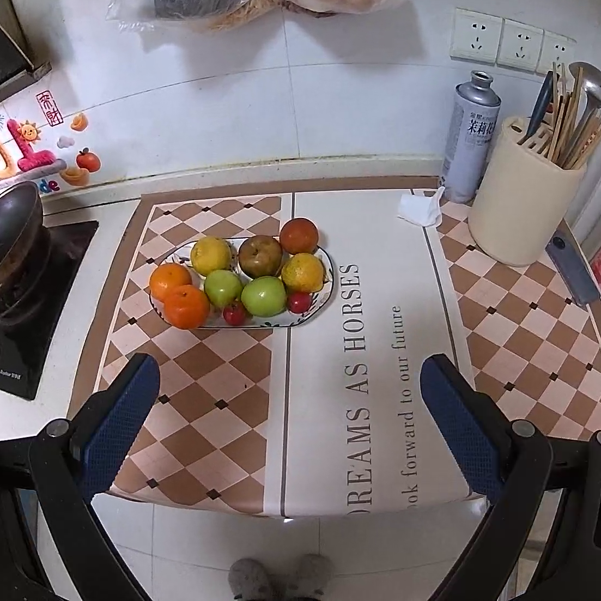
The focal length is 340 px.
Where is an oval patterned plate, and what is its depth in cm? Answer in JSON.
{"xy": [328, 295], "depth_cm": 45.8}
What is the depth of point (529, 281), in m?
0.453
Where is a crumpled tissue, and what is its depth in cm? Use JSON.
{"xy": [422, 209], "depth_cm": 55.7}
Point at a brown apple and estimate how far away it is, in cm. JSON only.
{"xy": [260, 255], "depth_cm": 46.6}
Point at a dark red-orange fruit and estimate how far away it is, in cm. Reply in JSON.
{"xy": [299, 236], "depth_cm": 47.0}
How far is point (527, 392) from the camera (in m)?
0.351
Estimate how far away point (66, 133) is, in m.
0.549
